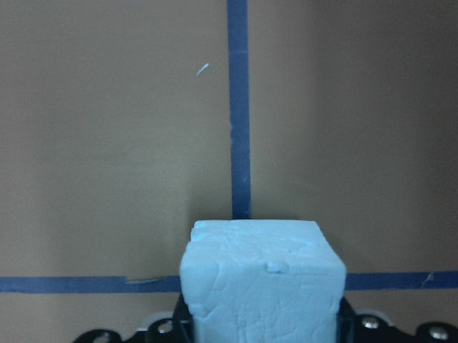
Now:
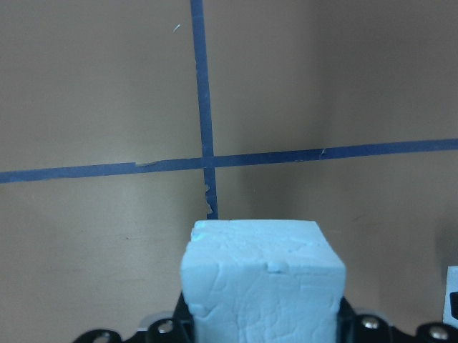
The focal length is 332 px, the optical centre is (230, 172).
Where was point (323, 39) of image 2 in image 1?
[446, 99]
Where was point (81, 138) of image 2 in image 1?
[43, 234]
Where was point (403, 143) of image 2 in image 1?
out of view
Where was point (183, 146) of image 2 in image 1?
hidden
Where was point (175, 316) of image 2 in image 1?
on the gripper
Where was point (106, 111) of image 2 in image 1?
[84, 196]
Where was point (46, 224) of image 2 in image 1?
out of view
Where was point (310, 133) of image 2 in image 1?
[411, 247]
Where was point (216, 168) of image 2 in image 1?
hidden
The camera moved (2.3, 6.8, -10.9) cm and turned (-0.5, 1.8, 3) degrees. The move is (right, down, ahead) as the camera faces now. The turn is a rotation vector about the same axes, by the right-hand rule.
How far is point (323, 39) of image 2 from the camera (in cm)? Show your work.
In image 1: (446, 99)
Lens distortion: small
Without the rotation = (446, 99) rotated by (0.5, -1.8, -3) degrees = (428, 87)
Parallax in x = 428 − 323 = 105 px
Pixels from centre = 428 − 230 = 198 px
Depth = (focal length × move right − pixels from centre × move ahead) ÷ parallax = (332 × 2.3 − 198 × (-10.9)) ÷ 105 = (763.6 − (-2158.2)) ÷ 105 = 2921.8 ÷ 105 = 27.8 cm
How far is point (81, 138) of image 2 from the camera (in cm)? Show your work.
In image 1: (43, 234)
Lens distortion: small
Without the rotation = (43, 234) rotated by (0.5, -1.8, -3) degrees = (33, 242)
Parallax in y = 242 − 138 = 104 px
Pixels from centre = 242 − 172 = 70 px
Depth = (focal length × move down − pixels from centre × move ahead) ÷ parallax = (332 × 6.8 − 70 × (-10.9)) ÷ 104 = (2257.6 − (-763)) ÷ 104 = 3020.6 ÷ 104 = 29.0 cm
